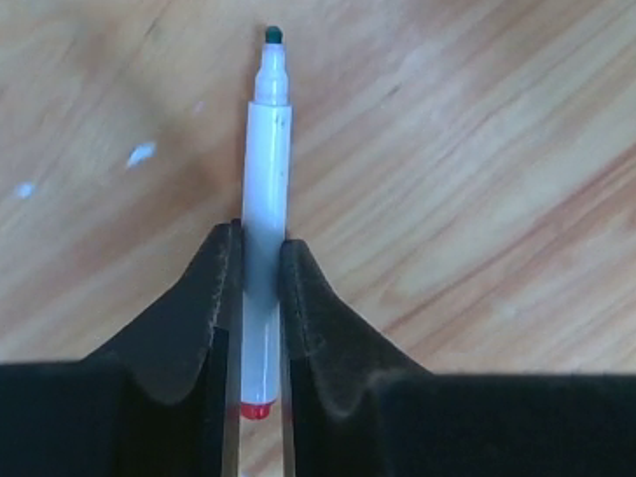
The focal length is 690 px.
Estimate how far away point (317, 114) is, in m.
0.149
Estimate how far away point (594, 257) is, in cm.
16.3
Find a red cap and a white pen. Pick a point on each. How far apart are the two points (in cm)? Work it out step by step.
Red cap: pixel (264, 411), depth ~ 16.0 cm
White pen: pixel (268, 109), depth ~ 14.3 cm
Offset in the image plane ~ 7.0 cm
Depth offset = 16.0 - 14.3 = 1.7 cm
Distance = sqrt(offset in the image plane**2 + depth offset**2) = sqrt(7.0**2 + 1.7**2) = 7.2 cm
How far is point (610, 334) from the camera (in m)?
0.169
